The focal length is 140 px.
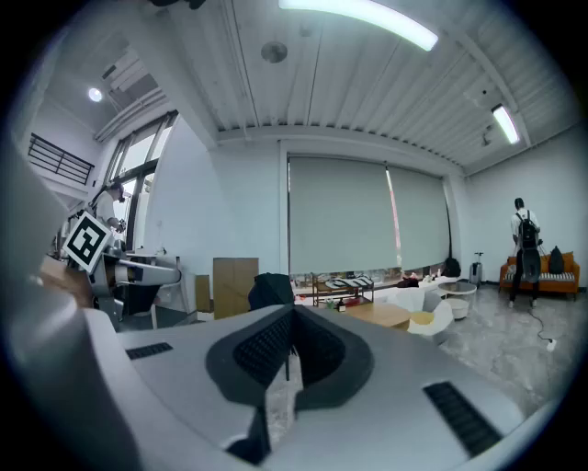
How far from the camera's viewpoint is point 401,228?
196.0 centimetres

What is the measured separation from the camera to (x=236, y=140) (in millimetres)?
1717

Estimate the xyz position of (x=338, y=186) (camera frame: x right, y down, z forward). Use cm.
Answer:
(65.8, -75.9, 198.0)

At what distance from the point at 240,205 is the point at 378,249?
6.855 ft

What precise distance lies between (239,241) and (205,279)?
686 mm

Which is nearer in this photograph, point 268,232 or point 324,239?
point 268,232

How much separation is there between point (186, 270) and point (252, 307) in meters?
1.17

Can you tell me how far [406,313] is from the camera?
0.99 m

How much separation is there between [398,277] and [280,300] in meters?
2.12

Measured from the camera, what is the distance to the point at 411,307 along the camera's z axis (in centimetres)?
139.1

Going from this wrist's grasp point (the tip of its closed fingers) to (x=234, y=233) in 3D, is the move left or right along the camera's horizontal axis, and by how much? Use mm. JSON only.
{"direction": "left", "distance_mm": 764}

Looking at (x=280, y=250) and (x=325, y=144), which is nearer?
(x=280, y=250)

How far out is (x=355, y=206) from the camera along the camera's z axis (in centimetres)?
196.3

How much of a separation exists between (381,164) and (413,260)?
70.54 inches

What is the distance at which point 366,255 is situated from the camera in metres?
1.91

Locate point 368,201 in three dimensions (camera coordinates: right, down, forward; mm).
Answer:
(1155, -536, 1983)

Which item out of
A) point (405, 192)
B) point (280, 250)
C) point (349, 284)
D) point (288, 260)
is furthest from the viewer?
point (405, 192)

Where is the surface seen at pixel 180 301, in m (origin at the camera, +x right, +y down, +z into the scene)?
(-1.398, 0.794, 1.291)

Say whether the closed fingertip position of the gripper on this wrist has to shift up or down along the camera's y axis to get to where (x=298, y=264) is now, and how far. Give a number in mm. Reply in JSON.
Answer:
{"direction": "down", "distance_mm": 336}

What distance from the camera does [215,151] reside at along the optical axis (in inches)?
69.62

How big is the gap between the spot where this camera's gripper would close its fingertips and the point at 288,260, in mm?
1766

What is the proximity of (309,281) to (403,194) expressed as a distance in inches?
87.50

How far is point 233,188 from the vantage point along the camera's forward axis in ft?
5.64

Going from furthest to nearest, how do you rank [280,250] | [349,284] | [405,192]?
1. [405,192]
2. [280,250]
3. [349,284]

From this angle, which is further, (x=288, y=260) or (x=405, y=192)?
(x=405, y=192)

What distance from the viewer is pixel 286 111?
1.50 metres

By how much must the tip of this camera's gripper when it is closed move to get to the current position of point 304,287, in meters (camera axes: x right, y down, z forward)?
(0.139, 0.696, 1.821)
